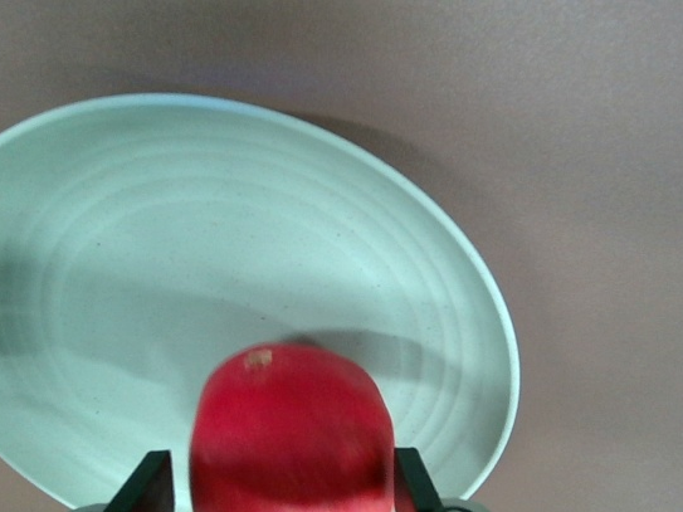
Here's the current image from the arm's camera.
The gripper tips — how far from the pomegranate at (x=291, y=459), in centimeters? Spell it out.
Four centimetres.
